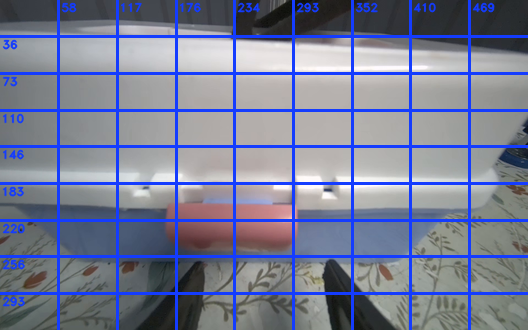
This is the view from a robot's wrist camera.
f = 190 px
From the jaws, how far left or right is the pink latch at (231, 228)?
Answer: Left by 1.2 centimeters.
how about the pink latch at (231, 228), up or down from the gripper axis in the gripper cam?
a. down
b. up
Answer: b. up
